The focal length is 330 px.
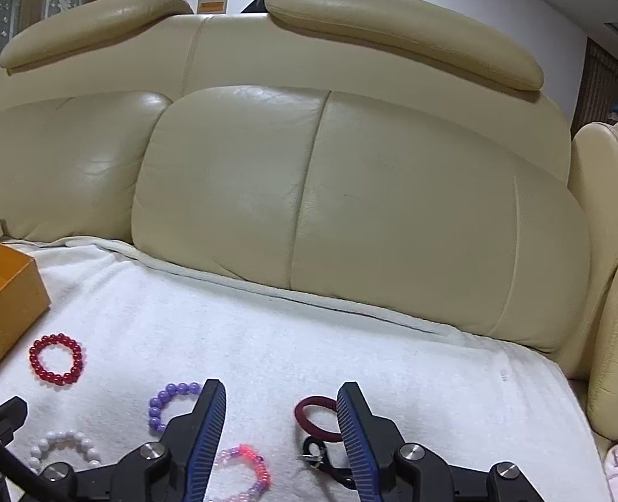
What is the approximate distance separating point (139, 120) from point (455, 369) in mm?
543

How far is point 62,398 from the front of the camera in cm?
19.2

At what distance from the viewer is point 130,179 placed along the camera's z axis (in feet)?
1.386

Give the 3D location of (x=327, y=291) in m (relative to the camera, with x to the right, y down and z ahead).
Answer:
(0.020, 0.045, 0.365)

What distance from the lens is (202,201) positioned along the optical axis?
1.248 feet

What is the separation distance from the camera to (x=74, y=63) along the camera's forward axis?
485 millimetres

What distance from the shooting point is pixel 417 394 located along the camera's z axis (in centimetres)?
27.1

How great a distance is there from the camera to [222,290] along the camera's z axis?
35.9 centimetres

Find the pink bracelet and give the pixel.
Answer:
(244, 478)

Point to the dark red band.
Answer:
(314, 416)

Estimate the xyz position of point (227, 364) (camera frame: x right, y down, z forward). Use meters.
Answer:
(-0.069, 0.096, 0.263)

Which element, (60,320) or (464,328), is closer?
(60,320)

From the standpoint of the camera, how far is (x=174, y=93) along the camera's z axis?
500 millimetres

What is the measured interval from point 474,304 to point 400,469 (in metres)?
0.344

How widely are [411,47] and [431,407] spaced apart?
514 mm

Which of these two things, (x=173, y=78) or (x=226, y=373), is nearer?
(x=226, y=373)

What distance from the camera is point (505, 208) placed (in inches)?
14.57

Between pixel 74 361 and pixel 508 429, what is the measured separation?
0.409 m

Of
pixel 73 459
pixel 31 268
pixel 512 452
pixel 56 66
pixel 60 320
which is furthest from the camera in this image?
pixel 56 66
